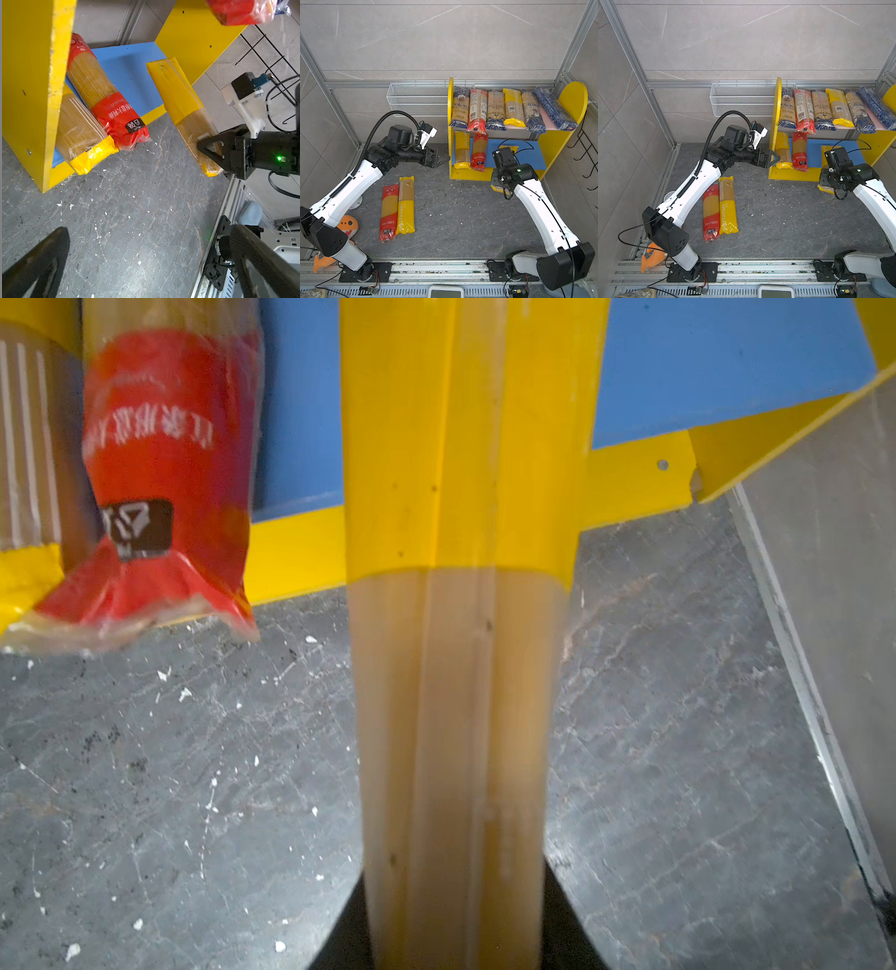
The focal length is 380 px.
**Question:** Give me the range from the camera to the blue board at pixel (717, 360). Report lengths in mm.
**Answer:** It's about 193 mm away.

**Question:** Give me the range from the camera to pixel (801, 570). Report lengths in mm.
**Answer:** It's about 342 mm away.

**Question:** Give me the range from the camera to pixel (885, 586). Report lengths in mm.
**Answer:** It's about 284 mm away.

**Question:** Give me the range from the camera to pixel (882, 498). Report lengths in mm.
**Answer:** It's about 274 mm away.

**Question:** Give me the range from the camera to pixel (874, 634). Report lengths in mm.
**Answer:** It's about 299 mm away.

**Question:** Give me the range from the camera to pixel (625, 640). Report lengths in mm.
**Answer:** It's about 319 mm away.

